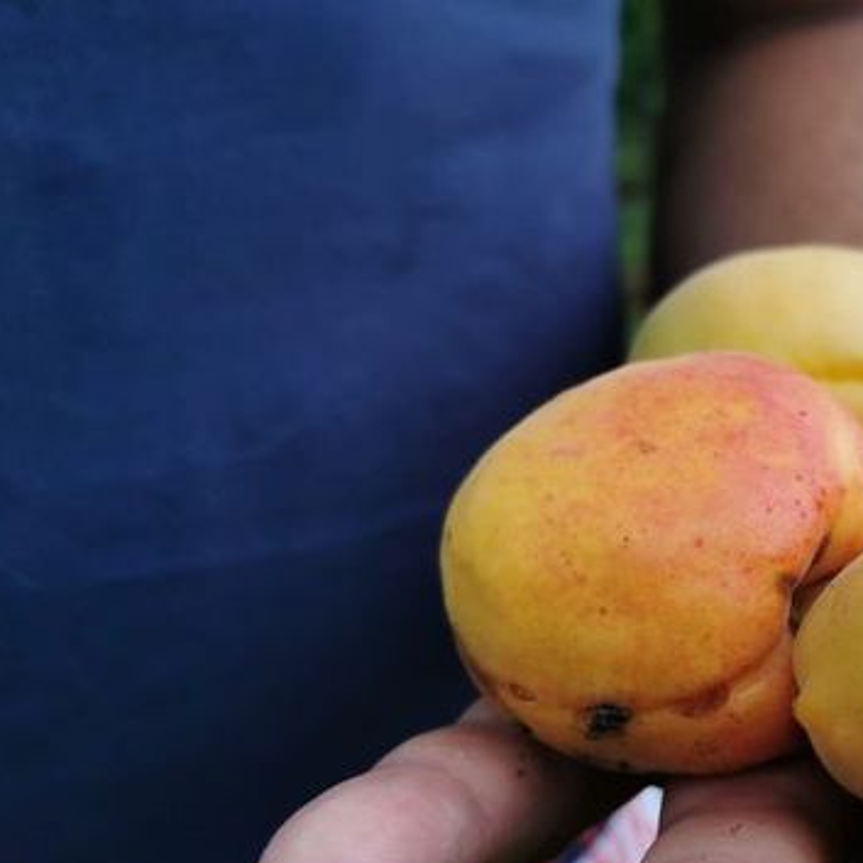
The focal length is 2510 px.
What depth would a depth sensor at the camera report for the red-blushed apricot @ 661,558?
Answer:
approximately 25.3 cm
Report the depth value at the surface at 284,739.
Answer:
approximately 30.4 cm
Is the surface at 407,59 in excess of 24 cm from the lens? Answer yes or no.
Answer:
yes
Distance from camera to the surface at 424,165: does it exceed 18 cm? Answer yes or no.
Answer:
yes
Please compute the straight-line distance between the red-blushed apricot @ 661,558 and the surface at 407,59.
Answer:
approximately 8.5 cm
